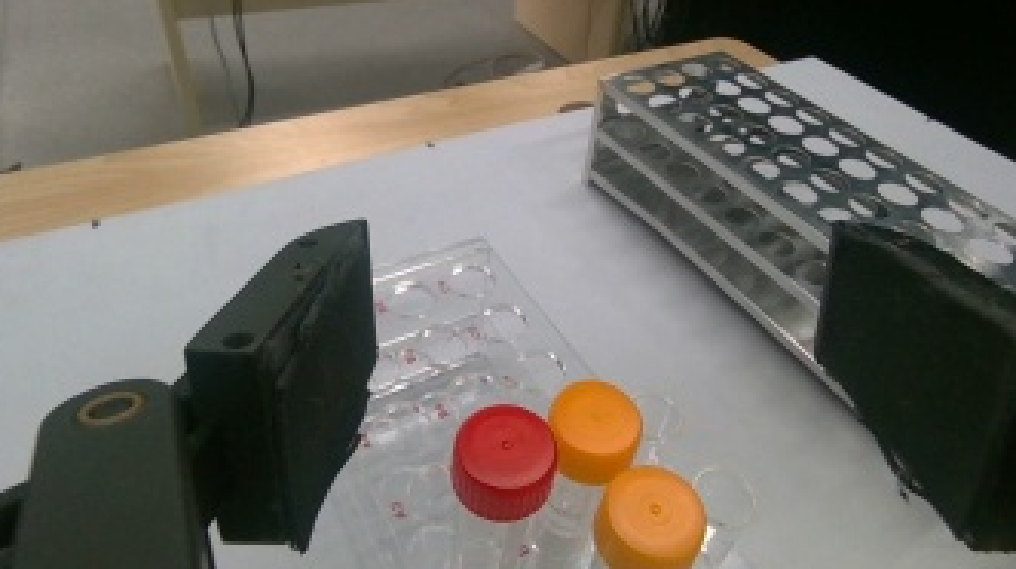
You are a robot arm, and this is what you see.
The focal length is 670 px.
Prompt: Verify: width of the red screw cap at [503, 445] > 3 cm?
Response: nope

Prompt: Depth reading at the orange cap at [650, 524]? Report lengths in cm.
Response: 12.6

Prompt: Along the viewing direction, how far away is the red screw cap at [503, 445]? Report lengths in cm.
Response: 13.0

